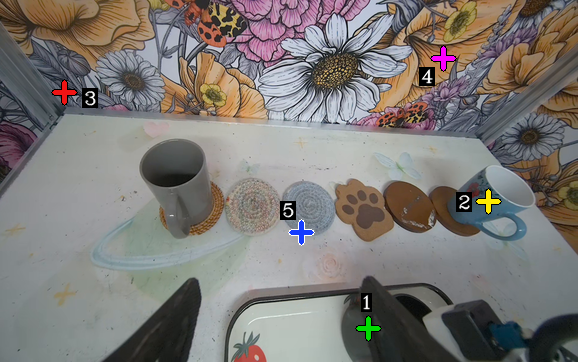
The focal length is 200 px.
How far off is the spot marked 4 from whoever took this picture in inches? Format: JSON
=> {"estimate_in": 18.5}
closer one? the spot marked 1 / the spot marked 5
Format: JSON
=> {"estimate": "spot marked 1"}
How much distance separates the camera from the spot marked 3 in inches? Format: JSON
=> {"estimate_in": 18.0}
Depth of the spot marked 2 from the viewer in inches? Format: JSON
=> {"estimate_in": 14.0}
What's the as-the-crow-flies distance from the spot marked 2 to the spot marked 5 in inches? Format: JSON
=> {"estimate_in": 13.1}
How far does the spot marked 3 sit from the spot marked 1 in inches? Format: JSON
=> {"estimate_in": 27.0}
